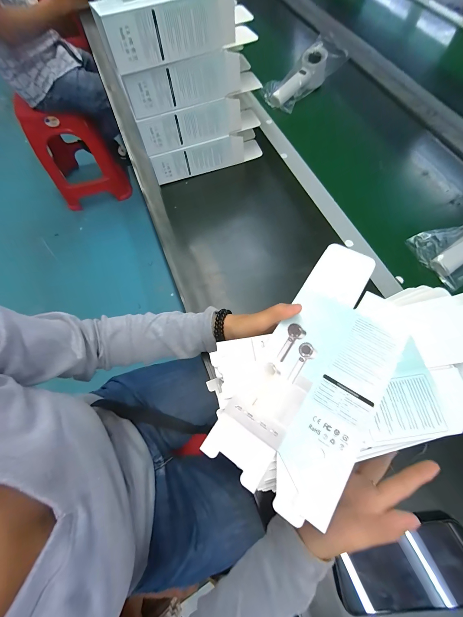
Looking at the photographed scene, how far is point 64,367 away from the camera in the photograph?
27.3 cm

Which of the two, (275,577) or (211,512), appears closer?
(275,577)

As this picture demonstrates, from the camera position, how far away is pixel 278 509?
0.200 metres

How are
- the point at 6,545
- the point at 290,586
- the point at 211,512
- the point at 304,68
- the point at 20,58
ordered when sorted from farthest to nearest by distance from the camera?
1. the point at 20,58
2. the point at 304,68
3. the point at 211,512
4. the point at 290,586
5. the point at 6,545

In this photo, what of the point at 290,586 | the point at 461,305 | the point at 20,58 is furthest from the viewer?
the point at 20,58

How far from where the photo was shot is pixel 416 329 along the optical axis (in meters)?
0.253

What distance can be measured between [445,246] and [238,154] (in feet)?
1.386

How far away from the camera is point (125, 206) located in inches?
59.55

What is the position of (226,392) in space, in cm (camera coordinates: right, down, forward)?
(-0.5, 8.3, 24.4)

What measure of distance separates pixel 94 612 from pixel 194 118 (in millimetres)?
622

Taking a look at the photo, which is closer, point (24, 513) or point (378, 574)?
point (24, 513)

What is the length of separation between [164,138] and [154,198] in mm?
109

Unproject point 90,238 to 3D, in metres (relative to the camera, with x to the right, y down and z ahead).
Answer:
(-0.897, -0.443, 1.573)

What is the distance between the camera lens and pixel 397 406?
0.228 meters

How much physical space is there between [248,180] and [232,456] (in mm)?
521

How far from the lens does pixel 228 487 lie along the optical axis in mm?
476

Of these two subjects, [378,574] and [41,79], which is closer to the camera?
[378,574]

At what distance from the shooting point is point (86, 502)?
207 millimetres

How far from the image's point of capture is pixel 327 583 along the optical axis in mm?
285

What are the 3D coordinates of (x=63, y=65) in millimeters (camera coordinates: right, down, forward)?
(-670, -971, 987)

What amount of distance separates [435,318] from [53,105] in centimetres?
151.8

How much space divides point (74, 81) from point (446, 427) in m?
1.521

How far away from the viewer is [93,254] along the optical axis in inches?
64.54
